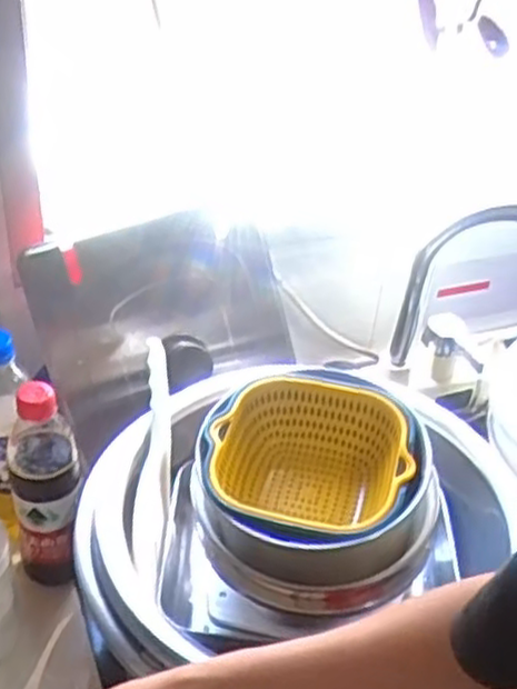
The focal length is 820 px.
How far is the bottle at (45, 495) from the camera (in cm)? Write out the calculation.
Edge pixels: (32, 379), (63, 583)
Physical size ~ 18.6 cm
Size in the image = sqrt((63 - 32)**2 + (583 - 379)**2) = 206 px
Distance = focal length * physical size / size in the image = 820 * 18.6 / 206 = 74.0 cm
